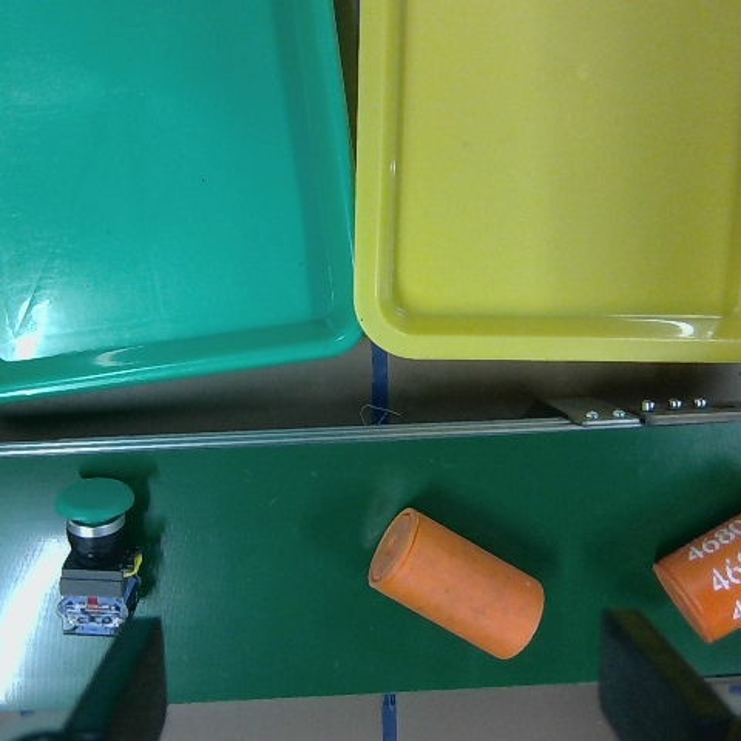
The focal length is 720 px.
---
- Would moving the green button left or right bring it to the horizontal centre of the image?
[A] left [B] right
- [B]
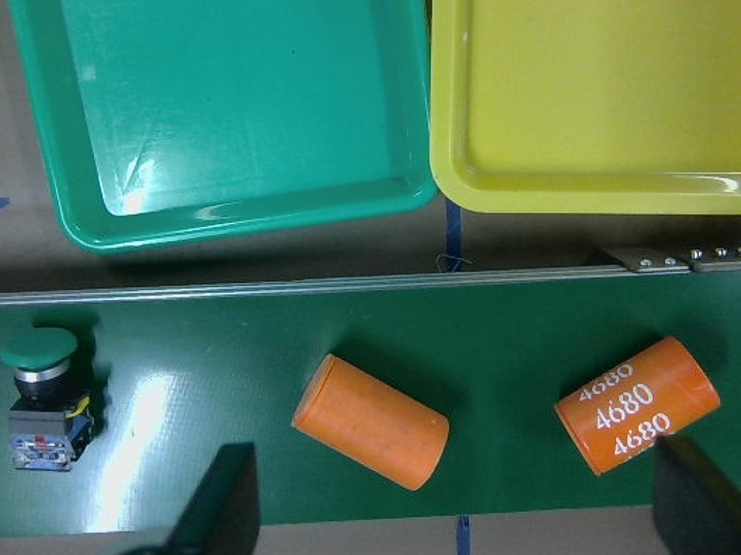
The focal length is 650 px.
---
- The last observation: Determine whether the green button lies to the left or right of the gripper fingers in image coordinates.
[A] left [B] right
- [A]
